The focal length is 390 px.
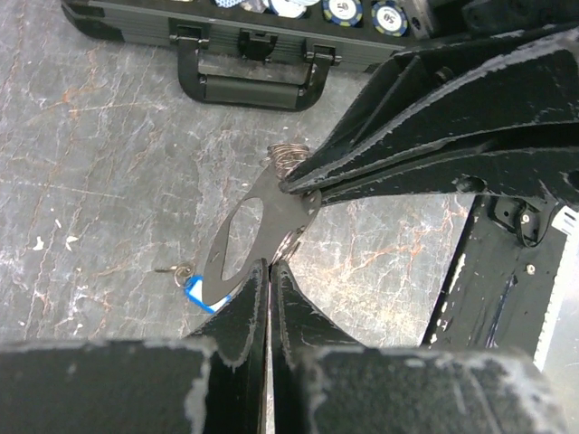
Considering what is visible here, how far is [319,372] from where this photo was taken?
3.3cm

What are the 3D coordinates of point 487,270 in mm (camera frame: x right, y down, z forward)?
(208, 57, 419)

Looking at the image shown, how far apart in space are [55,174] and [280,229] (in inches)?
9.99

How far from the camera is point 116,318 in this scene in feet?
1.05

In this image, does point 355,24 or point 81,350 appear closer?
point 81,350

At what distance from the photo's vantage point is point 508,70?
0.10m

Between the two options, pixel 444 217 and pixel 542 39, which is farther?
pixel 444 217

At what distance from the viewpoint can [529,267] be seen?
1.403ft

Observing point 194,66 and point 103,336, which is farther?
point 194,66

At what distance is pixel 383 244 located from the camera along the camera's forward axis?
15.54 inches

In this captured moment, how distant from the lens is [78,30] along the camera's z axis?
0.36 metres

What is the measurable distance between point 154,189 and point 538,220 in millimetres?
406

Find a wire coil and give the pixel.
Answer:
(288,154)

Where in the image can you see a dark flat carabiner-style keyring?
(247,235)

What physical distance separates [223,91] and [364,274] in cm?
21.9

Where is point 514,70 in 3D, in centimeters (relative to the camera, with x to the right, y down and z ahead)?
(5.8, -3.8, 10.2)

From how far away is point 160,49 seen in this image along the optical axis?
1.227 ft

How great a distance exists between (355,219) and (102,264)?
0.24 m

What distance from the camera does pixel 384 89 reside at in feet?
0.57
